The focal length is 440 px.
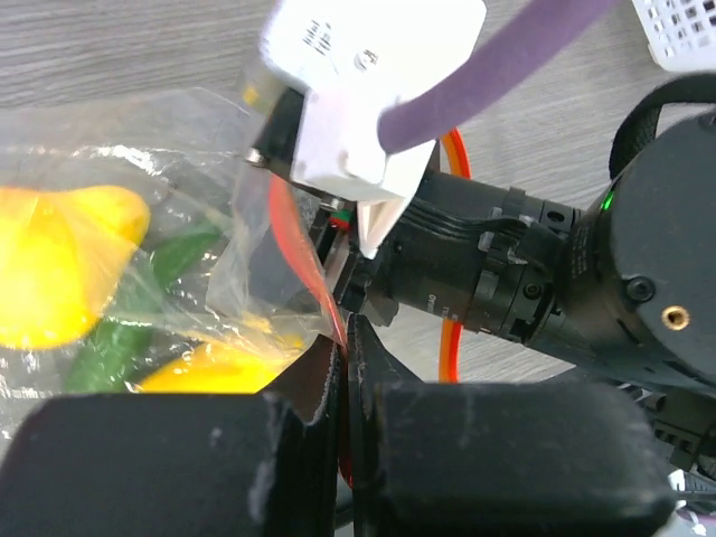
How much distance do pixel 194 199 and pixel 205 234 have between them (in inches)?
0.81

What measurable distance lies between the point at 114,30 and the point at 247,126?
0.08 m

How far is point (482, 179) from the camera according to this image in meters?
0.31

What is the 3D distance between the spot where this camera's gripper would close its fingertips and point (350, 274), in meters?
0.02

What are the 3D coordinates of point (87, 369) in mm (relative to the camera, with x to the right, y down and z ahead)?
(-144, 53, 231)

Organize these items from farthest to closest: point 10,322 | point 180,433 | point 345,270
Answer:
1. point 10,322
2. point 345,270
3. point 180,433

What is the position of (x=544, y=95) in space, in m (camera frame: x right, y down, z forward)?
(0.134, -0.127, 0.315)

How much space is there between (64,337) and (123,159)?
0.325 ft

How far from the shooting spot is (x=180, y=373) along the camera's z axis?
23.6cm

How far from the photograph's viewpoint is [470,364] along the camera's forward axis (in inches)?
12.46

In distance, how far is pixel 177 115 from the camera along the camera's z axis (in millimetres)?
246

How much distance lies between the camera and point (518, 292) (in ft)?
0.49

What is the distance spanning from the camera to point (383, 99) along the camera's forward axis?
0.09m

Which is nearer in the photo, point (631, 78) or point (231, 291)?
point (231, 291)

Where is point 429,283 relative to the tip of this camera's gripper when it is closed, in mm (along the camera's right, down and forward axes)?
(29, -14, 13)

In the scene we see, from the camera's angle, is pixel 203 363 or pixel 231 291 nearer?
pixel 203 363

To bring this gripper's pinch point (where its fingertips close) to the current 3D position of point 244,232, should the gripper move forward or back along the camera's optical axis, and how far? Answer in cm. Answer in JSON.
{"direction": "forward", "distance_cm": 10.9}

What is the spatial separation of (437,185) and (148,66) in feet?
0.60

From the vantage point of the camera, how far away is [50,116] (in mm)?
229

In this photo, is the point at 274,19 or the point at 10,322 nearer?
the point at 274,19

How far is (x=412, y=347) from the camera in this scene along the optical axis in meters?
0.30

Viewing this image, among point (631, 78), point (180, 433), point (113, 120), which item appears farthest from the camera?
point (631, 78)

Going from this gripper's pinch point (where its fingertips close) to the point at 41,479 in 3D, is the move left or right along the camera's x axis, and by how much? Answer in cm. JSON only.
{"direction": "left", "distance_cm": 1.8}

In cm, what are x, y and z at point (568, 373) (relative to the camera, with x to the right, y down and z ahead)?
(16.6, 8.1, 34.5)

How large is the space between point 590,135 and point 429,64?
0.29m

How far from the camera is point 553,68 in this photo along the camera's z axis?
1.035 feet

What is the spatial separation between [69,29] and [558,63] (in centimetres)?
31.1
